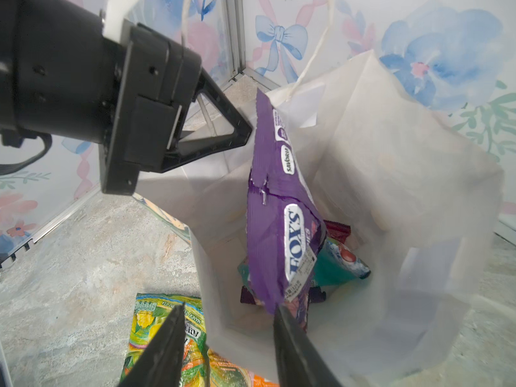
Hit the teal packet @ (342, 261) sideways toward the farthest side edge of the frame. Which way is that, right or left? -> left
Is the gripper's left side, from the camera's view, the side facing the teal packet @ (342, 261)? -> no
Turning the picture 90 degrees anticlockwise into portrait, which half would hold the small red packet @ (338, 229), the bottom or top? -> top
